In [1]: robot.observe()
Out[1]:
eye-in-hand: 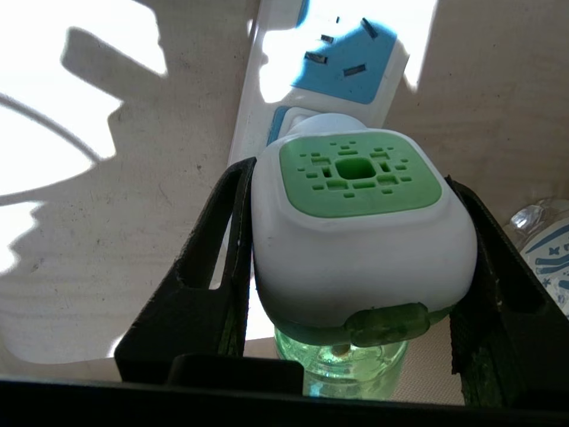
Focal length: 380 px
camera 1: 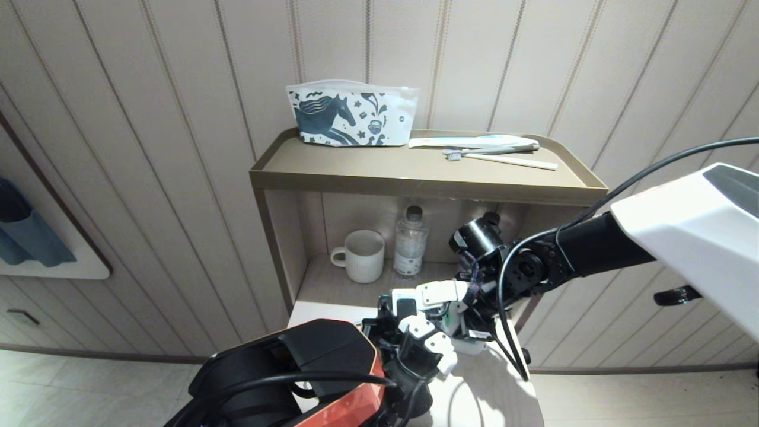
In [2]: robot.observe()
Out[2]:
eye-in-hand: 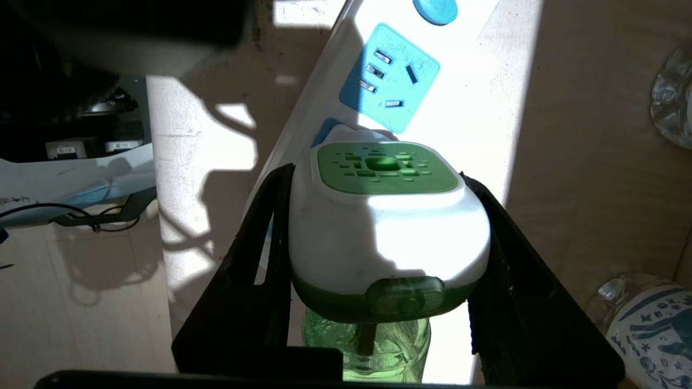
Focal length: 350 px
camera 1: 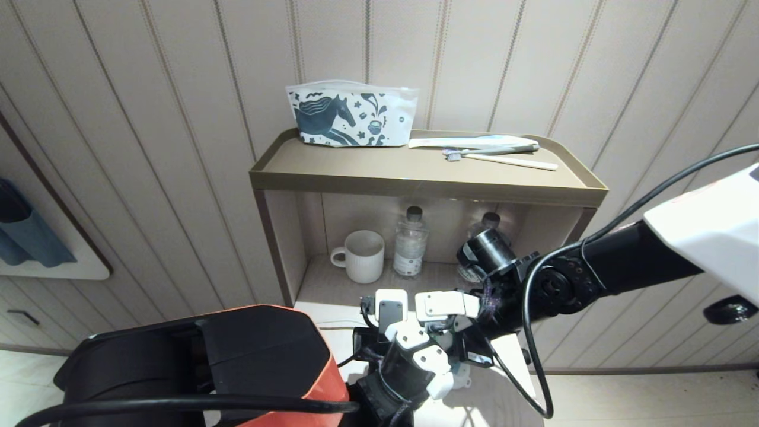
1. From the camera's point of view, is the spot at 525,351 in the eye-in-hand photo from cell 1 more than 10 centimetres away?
no
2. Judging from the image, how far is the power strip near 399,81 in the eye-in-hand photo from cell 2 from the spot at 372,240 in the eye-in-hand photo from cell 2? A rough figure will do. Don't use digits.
thirteen centimetres
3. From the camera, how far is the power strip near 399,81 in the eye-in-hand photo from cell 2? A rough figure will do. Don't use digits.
eighteen centimetres
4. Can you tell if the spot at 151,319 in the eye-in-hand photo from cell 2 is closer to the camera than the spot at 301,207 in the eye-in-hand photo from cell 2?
no
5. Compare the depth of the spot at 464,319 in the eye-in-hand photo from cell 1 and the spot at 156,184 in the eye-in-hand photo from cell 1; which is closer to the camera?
the spot at 464,319 in the eye-in-hand photo from cell 1
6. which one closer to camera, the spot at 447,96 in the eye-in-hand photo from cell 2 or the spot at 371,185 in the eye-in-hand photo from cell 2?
the spot at 371,185 in the eye-in-hand photo from cell 2
